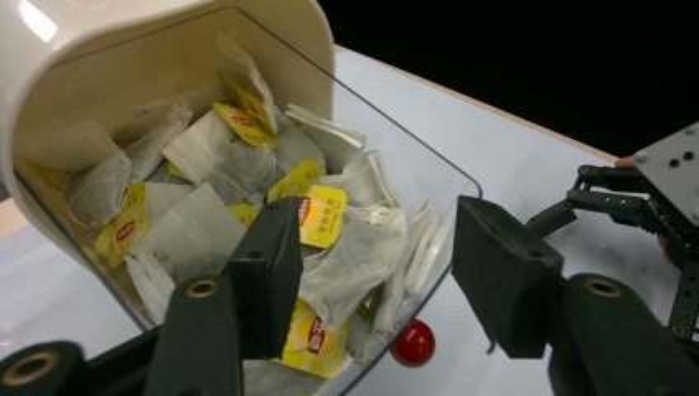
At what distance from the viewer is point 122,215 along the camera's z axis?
151mm

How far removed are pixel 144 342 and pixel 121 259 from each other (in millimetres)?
93

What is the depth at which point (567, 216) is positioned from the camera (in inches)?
11.65

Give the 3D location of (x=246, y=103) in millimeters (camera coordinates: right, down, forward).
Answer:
(-52, -48, 181)

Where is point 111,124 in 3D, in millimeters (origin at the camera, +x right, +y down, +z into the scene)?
(-110, -34, 164)

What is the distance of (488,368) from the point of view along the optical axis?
0.246m

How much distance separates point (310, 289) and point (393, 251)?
3.4 centimetres

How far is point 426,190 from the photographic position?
1.166 feet

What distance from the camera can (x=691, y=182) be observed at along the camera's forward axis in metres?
0.202

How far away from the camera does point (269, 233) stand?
83 mm

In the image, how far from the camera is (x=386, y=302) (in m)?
0.139

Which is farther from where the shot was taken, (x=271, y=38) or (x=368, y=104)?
(x=368, y=104)

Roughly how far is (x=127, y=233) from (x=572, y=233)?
344 mm

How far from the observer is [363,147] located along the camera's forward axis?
16.4 centimetres

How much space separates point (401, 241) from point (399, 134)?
0.289m

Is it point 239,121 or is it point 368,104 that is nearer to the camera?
point 239,121

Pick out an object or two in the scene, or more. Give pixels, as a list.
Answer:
- red knob (412, 342)
